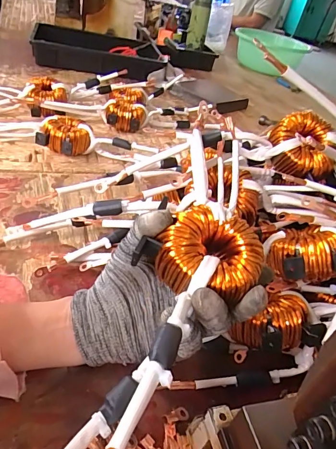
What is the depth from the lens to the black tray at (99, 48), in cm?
105.1
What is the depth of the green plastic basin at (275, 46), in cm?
142.8
